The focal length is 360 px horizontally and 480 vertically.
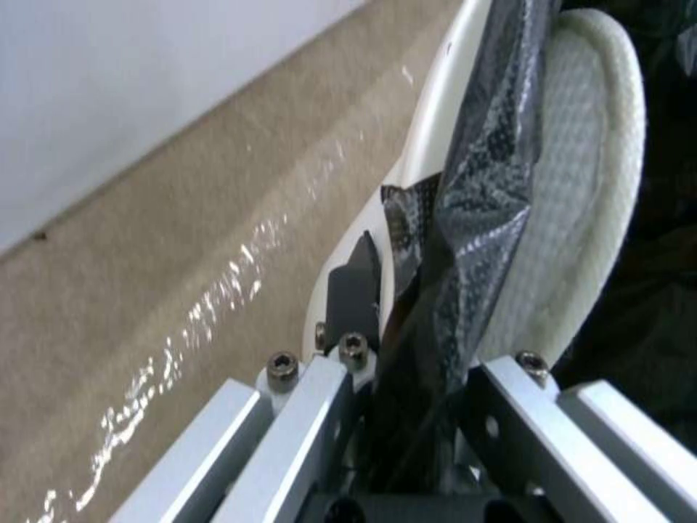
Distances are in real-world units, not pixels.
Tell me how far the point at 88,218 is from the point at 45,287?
0.080 meters

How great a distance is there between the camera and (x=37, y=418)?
0.358 metres

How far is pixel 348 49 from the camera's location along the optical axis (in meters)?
0.823

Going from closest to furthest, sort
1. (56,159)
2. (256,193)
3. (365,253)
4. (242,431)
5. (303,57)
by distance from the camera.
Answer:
(242,431), (365,253), (56,159), (256,193), (303,57)

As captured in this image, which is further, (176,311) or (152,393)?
(176,311)

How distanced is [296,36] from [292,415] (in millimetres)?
720

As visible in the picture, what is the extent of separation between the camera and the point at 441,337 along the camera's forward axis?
0.285 feet

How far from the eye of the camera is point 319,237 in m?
0.583

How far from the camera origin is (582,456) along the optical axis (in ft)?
0.215

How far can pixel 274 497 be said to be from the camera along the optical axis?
2.41 inches

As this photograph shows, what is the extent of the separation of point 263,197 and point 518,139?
515 millimetres

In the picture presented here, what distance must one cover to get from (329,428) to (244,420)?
19 mm

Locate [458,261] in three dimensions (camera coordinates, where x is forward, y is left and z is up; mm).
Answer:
(87, -27, 0)

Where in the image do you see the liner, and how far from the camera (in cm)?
(479, 182), 9.1 cm

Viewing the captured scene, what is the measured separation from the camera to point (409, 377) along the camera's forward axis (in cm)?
9.1

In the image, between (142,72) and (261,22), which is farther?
(261,22)

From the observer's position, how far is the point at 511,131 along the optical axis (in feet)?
0.294

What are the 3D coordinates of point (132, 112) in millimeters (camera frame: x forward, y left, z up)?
(445, 271, 139)
